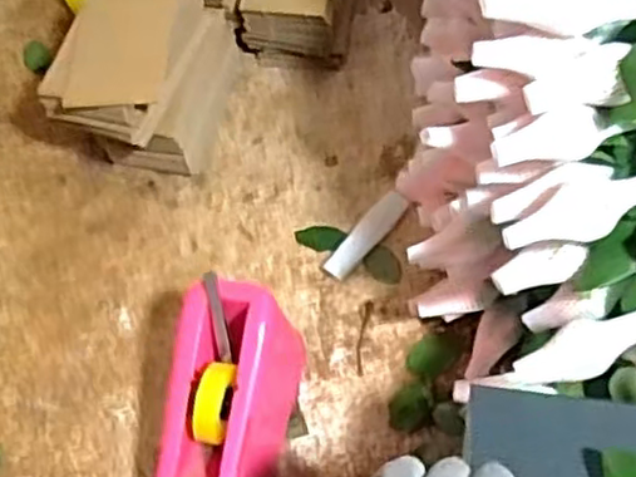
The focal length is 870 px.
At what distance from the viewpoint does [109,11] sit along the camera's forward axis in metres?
0.72

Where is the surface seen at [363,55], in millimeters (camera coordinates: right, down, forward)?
(46, -179, 844)

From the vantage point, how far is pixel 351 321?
2.361ft

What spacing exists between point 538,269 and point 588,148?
8.5 centimetres

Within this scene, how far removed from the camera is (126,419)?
27.74 inches

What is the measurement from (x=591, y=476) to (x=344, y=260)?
0.32 m

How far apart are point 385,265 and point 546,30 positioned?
0.31 metres

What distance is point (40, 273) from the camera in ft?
2.54

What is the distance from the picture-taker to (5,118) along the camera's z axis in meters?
0.85

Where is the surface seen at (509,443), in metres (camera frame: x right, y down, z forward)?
(0.109, 0.115, 0.491)

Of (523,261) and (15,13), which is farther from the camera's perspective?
(15,13)

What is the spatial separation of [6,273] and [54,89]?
6.83 inches

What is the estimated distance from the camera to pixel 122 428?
0.70 m

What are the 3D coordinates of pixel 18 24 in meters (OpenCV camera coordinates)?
(-0.306, -0.222, 0.919)

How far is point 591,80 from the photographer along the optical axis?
18.11 inches

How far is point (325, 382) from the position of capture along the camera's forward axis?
2.288 ft

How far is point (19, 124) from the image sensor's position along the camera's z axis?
2.796ft

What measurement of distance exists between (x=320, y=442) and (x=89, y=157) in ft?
1.14

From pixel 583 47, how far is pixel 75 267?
483 millimetres
